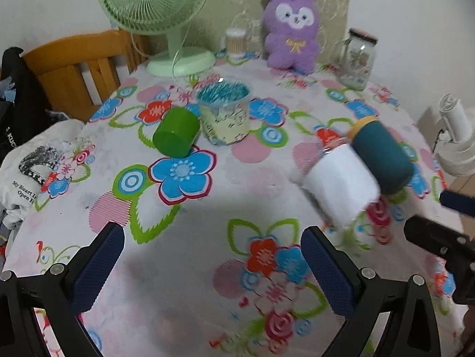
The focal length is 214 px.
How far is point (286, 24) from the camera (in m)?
0.38
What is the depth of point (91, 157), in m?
0.29
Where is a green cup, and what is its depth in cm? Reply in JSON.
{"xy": [177, 136], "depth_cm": 24.9}
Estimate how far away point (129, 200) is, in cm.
23.8
